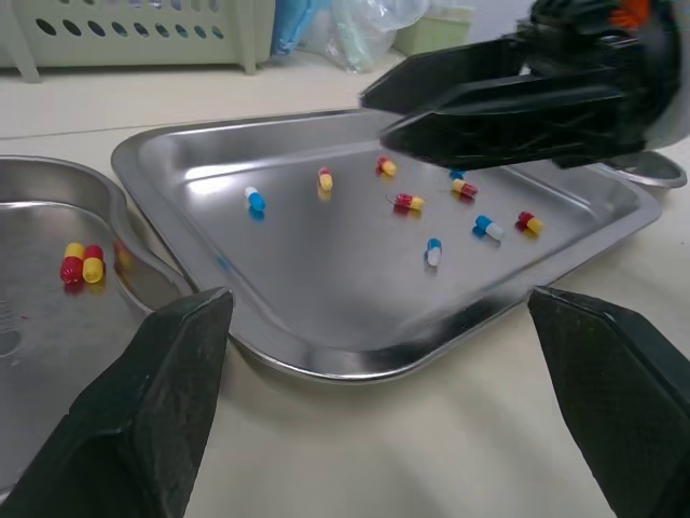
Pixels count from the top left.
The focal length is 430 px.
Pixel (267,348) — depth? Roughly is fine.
Roughly 12 cm from the viewpoint.
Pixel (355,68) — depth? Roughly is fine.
Roughly 52 cm from the viewpoint.
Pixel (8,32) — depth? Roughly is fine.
Roughly 30 cm from the viewpoint.
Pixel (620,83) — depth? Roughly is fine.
Roughly 13 cm from the viewpoint.
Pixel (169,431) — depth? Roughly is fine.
Roughly 6 cm from the viewpoint.
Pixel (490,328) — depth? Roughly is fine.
Roughly 18 cm from the viewpoint.
